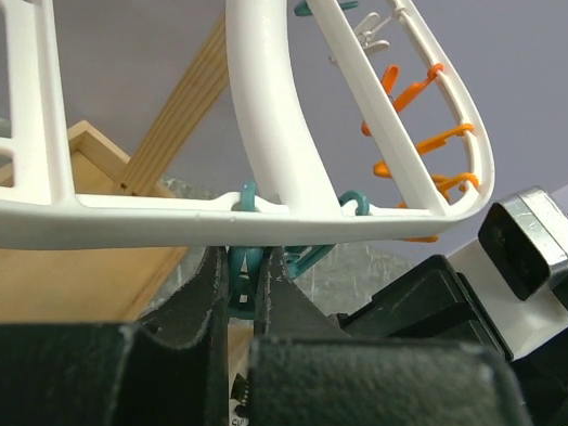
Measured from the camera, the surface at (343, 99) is 65 cm away.
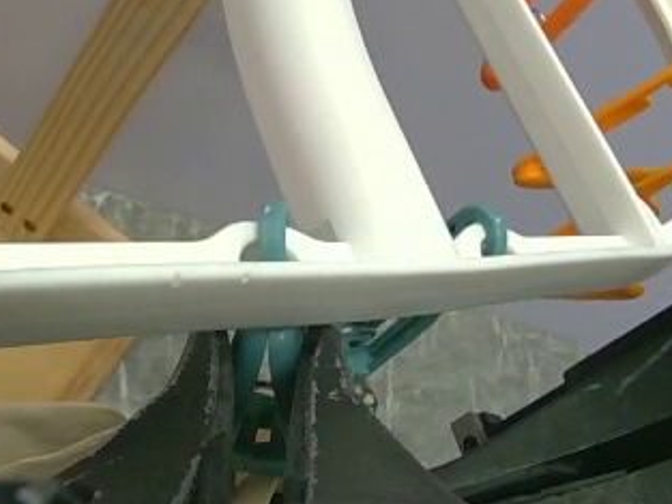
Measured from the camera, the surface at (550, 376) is 100 cm away.
